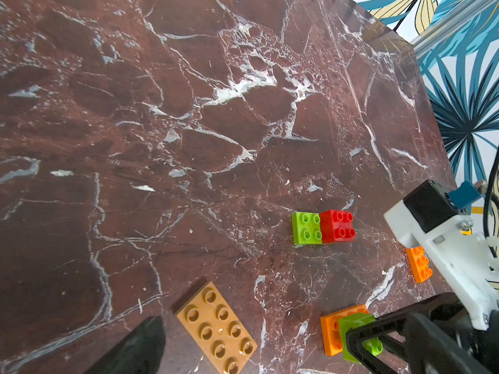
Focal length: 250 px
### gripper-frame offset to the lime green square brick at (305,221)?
Right by 0.9 inches / down by 2.5 inches / forward by 6.1 inches

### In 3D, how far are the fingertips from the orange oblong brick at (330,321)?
7.1 inches

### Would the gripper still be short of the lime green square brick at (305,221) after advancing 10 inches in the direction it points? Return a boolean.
False

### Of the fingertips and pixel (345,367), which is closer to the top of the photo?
The fingertips

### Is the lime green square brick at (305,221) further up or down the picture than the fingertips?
Up

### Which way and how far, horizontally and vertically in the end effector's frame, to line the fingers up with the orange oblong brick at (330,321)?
Right by 1.9 inches / down by 5.5 inches

